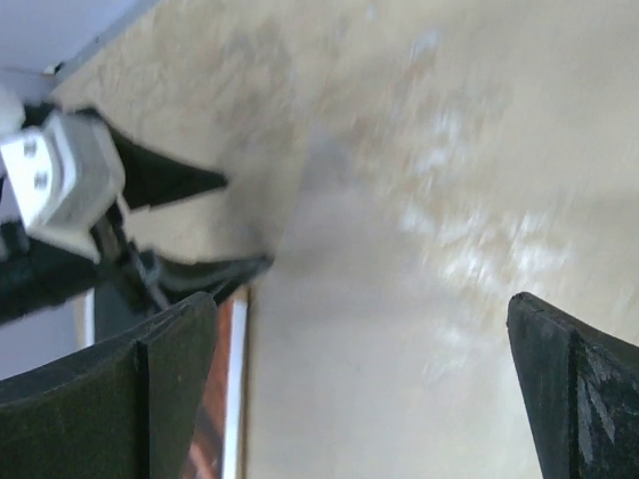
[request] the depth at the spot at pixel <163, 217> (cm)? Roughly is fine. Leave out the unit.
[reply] 49
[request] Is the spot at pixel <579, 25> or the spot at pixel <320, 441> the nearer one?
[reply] spot at pixel <579, 25>
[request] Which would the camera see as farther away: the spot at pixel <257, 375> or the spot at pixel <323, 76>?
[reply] spot at pixel <257, 375>
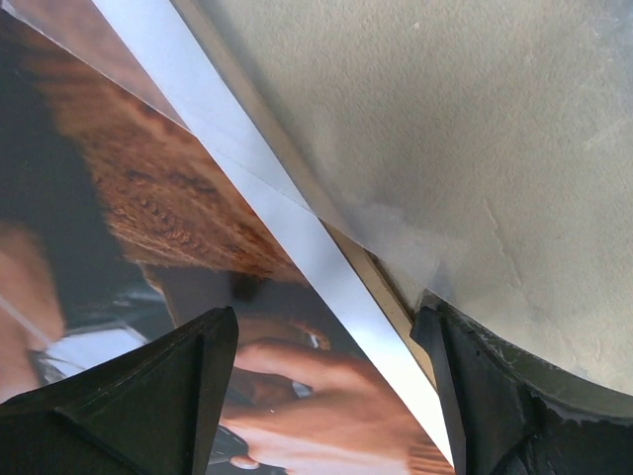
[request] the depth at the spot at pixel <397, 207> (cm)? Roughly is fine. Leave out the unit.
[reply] 12
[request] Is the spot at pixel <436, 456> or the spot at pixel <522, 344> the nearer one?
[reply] spot at pixel <522, 344>
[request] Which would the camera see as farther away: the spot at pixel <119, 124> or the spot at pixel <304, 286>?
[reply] spot at pixel <304, 286>
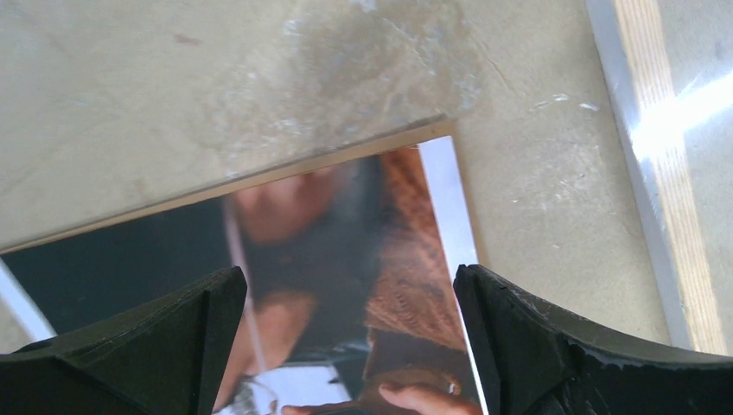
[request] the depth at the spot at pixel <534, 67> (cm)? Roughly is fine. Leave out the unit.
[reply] 17
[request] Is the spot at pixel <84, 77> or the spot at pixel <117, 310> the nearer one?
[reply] spot at pixel <84, 77>
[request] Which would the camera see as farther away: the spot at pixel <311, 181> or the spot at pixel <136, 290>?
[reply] spot at pixel <136, 290>
